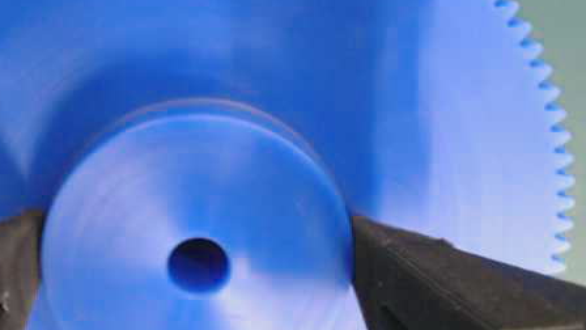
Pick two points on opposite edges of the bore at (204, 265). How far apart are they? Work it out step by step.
Actual span ~ 1.3 cm
Opposite edges: (168, 265), (229, 265)
Apparent span = 229 - 168 = 61 px
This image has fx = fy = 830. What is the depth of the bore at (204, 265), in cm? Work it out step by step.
Depth = focal length * actual span / apparent span = 830 * 1.3 / 61 = 17.7 cm
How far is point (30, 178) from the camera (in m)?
0.169
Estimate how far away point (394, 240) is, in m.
0.137
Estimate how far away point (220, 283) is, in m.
0.168
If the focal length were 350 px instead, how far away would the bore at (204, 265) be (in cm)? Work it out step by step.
Depth = focal length * actual span / apparent span = 350 * 1.3 / 61 = 7.5 cm
